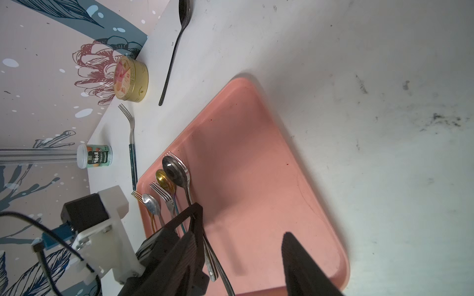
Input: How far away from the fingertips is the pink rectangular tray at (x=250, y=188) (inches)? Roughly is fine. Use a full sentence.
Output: The pink rectangular tray is located 6 inches from the end effector's fingertips.
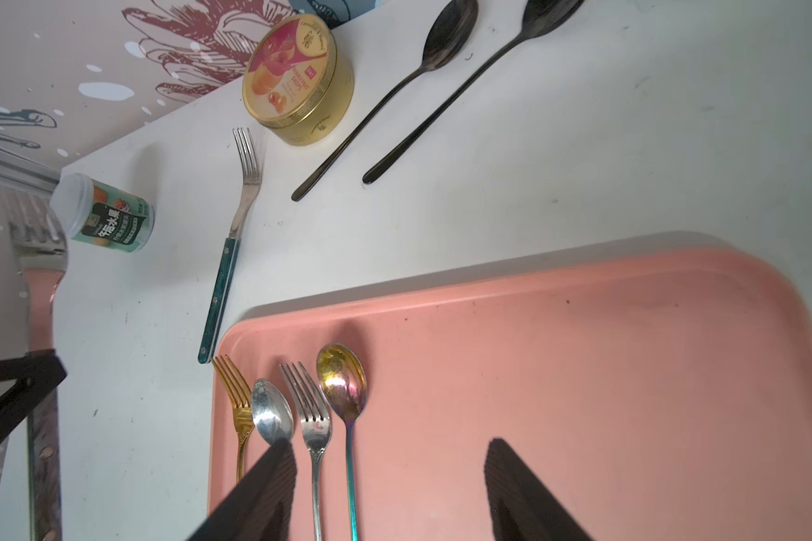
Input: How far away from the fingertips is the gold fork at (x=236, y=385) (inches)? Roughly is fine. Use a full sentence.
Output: The gold fork at (x=236, y=385) is located 9 inches from the end effector's fingertips.
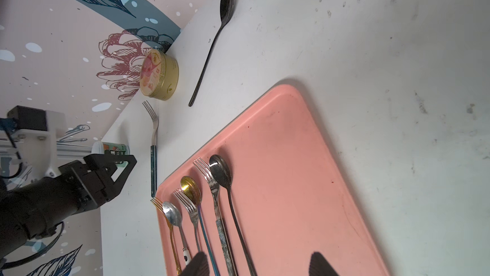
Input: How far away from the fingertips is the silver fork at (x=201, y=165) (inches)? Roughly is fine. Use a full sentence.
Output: The silver fork at (x=201, y=165) is located 10 inches from the end effector's fingertips.
